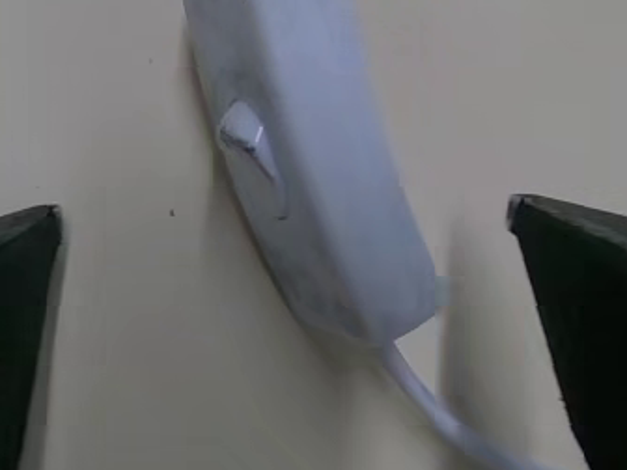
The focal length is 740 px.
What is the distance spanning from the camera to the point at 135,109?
0.113m

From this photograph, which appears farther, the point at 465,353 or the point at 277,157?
the point at 465,353

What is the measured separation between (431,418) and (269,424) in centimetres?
2.6

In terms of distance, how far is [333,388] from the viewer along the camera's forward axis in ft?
0.395

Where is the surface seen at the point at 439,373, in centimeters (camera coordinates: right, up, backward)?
(2.0, -2.2, -12.7)

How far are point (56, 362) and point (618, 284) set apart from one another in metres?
0.074

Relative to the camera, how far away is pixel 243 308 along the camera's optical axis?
116 millimetres

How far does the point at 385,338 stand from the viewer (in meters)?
0.100

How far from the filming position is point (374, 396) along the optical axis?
0.403ft

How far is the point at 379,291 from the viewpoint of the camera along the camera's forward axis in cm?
9.7

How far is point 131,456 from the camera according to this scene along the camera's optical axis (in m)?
0.108

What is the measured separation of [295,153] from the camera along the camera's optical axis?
0.299 feet

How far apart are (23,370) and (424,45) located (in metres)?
0.089

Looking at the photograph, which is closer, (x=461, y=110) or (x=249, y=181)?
(x=249, y=181)

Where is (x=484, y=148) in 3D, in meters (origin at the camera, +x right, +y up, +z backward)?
(0.030, 0.016, -0.135)

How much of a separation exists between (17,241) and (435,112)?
0.256 feet

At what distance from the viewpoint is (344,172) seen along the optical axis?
0.093 meters

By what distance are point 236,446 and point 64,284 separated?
3.6cm

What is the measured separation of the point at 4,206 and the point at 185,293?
0.030m

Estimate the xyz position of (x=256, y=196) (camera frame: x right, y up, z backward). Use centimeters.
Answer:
(-0.8, 0.5, -10.4)
